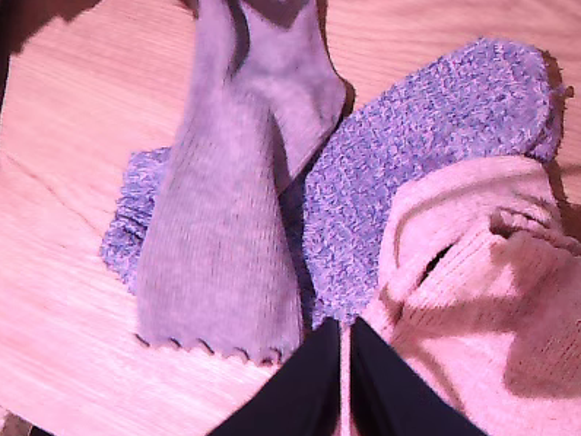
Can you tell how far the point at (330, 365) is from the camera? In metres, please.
0.107 metres

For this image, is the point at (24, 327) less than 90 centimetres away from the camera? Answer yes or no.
yes

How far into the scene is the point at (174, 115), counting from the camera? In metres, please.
0.343 metres

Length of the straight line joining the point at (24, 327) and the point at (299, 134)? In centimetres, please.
17.7 centimetres

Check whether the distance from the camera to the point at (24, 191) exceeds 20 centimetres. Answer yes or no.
yes

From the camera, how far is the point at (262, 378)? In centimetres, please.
32.9 centimetres

